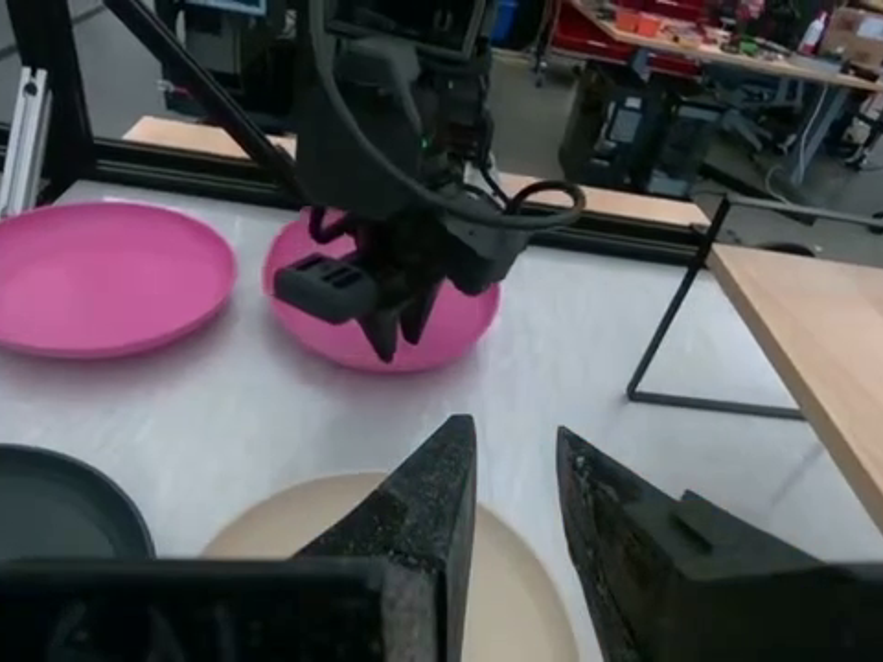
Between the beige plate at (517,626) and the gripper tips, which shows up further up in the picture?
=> The gripper tips.
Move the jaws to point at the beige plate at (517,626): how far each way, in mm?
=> 24 millimeters right, 193 millimeters down.
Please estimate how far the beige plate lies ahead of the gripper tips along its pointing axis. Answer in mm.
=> ~138 millimeters.
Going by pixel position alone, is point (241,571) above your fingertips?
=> No.
